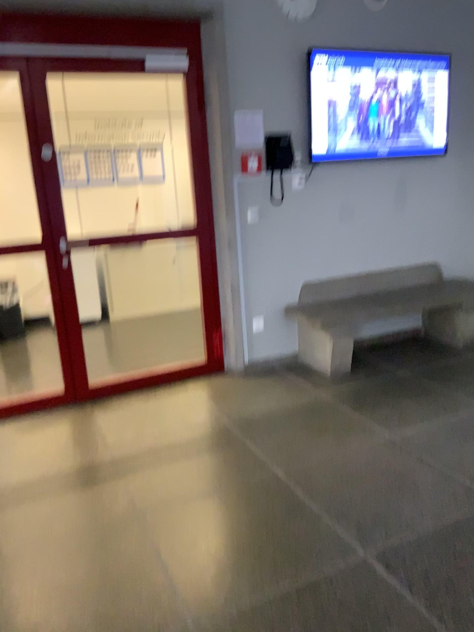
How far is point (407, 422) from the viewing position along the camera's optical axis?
2934mm

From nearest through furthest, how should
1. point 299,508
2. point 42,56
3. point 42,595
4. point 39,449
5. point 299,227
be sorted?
point 42,595
point 299,508
point 39,449
point 42,56
point 299,227

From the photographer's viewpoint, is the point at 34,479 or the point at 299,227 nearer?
the point at 34,479

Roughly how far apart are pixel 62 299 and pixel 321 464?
1922mm

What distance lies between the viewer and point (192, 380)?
3740 mm

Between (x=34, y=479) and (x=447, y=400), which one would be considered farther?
(x=447, y=400)

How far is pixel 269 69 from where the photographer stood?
11.7 feet

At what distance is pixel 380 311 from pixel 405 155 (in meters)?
1.28

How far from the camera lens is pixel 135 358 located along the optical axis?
4.32 m

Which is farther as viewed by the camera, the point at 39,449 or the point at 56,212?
the point at 56,212

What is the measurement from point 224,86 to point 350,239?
58.2 inches

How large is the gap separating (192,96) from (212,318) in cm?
152

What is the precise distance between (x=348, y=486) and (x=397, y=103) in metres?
2.90

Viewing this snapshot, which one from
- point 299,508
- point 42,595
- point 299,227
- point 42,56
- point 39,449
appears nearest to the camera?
point 42,595

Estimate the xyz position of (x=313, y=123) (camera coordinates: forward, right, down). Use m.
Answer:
(3.70, 0.55, -1.30)

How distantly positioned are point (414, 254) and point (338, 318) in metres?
1.22

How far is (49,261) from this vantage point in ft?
10.9

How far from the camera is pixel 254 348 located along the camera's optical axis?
396 cm

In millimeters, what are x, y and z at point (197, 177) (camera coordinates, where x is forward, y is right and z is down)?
(3623, -264, -903)

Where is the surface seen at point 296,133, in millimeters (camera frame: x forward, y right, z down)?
(3725, 426, -1242)

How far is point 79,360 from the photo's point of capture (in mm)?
3510

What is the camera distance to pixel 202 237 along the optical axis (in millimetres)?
3717

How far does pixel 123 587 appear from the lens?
1853 mm
